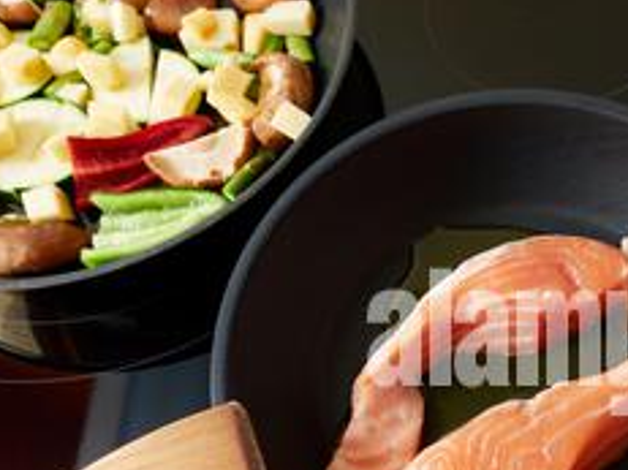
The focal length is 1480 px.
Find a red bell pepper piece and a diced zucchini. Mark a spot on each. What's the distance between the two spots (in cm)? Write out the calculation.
Red bell pepper piece: at (126, 156), depth ≈ 70.6 cm
Diced zucchini: at (36, 148), depth ≈ 72.2 cm
Difference across the image ≈ 4.9 cm
Depth difference = 72.2 − 70.6 = 1.6 cm
Distance = √(difference across the image² + depth difference²) = √(4.9² + 1.6²) = 5.2 cm
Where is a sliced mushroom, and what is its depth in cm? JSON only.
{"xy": [205, 158], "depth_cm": 70.0}
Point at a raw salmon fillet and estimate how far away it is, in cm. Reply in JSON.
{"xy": [569, 414], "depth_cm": 64.3}
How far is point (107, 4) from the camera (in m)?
0.745
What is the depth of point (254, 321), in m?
0.650
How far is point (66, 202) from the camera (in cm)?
70.2
